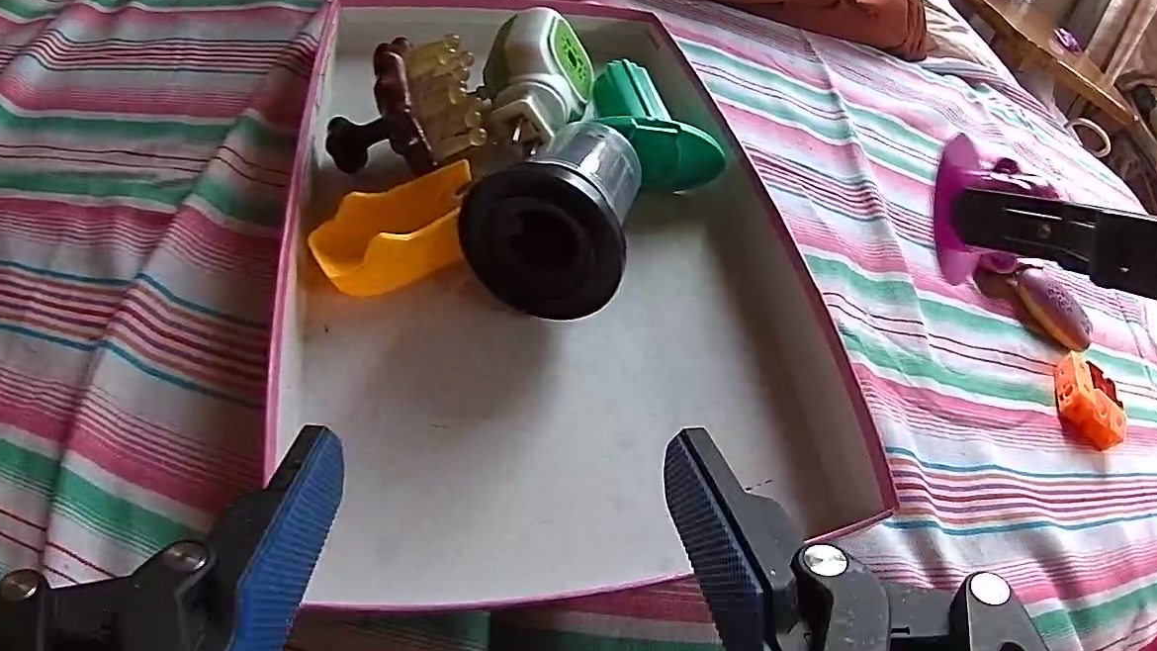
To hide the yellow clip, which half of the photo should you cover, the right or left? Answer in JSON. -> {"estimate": "left"}
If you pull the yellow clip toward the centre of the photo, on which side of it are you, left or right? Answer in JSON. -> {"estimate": "right"}
